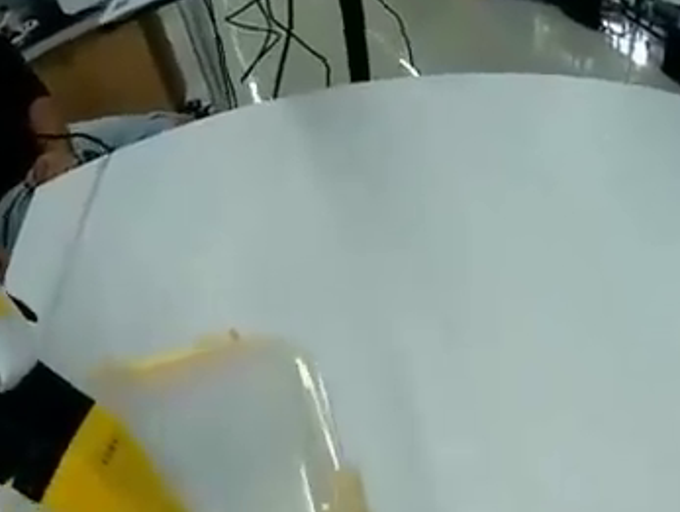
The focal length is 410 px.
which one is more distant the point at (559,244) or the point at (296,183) the point at (296,183)
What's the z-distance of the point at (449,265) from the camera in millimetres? about 257 mm
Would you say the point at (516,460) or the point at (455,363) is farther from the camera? the point at (455,363)
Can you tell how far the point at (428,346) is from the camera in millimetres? about 220 mm
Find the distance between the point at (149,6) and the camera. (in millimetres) about 351 mm
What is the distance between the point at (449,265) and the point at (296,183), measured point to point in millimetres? about 133 mm
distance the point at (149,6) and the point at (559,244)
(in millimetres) about 438 mm
